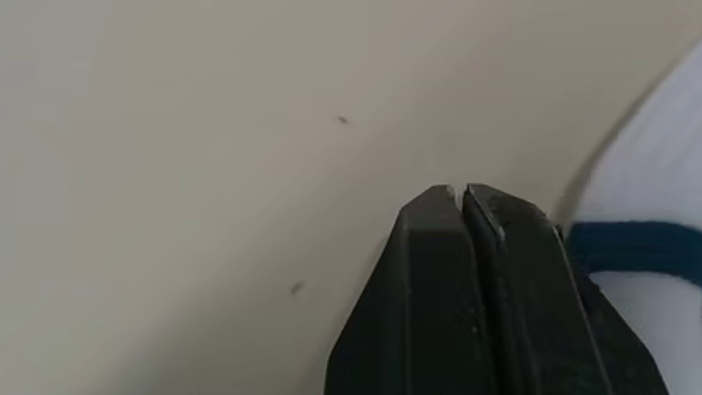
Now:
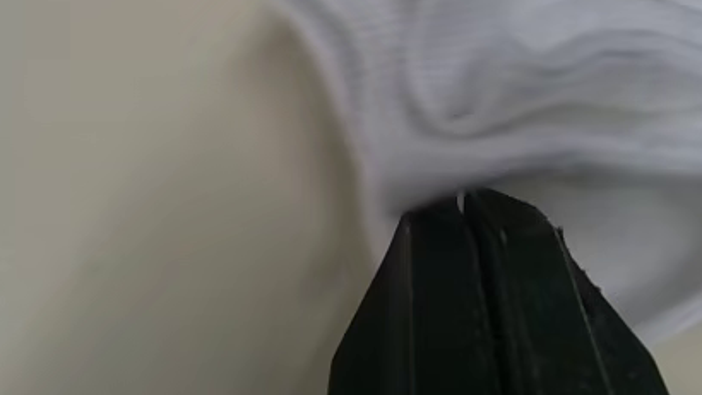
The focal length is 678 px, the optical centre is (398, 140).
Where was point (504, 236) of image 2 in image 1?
on the gripper
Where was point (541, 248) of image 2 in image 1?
on the gripper
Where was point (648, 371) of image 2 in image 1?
on the gripper
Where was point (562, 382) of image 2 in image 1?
on the gripper
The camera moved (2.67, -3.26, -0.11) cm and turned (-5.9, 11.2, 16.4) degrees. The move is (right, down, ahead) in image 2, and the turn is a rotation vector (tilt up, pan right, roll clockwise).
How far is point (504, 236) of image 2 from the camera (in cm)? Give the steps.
Match in image 1: it moves with the camera, so can't triangulate
Depth by eye ~ 7.3 cm
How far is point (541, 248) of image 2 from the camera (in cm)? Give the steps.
Match in image 1: it moves with the camera, so can't triangulate
Depth by eye ~ 7.2 cm
